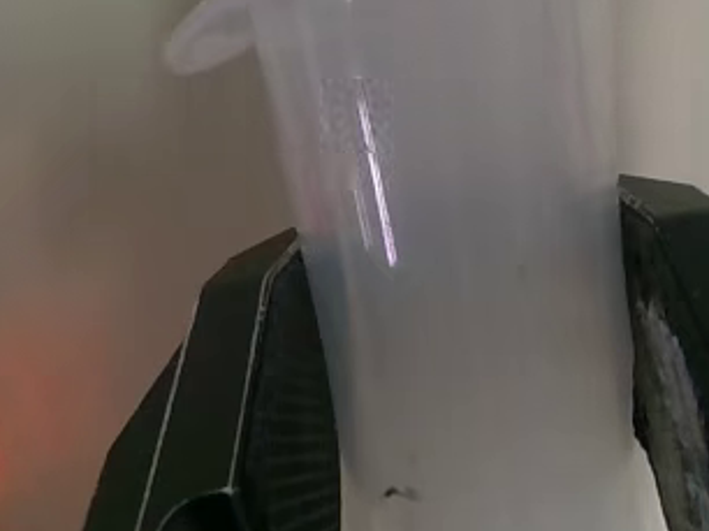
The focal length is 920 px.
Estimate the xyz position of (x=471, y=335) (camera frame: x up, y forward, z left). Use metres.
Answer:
(-0.006, 0.083, -0.011)

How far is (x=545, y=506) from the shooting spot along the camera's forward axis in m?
0.089

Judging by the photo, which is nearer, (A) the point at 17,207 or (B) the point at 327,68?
(B) the point at 327,68

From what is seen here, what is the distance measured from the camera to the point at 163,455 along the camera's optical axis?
68mm

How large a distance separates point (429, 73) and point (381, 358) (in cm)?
2.6

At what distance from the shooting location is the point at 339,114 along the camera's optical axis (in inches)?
3.13

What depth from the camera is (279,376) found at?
0.239ft

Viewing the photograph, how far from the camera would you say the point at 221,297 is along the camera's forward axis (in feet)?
0.255

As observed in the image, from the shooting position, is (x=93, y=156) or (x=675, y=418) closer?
(x=675, y=418)

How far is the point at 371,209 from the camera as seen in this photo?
81 millimetres

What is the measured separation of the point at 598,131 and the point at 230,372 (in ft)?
0.128

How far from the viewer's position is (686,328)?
68mm

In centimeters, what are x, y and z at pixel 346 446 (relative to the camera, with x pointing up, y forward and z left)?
(-1.7, 8.8, 0.1)

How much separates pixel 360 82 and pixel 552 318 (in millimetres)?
27

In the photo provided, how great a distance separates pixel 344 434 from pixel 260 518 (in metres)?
0.023

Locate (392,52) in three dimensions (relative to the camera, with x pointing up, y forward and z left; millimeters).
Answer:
(18, 78, -3)

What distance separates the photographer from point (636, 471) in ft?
0.292

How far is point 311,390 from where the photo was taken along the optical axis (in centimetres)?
8.1

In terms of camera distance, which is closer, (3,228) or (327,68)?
(327,68)
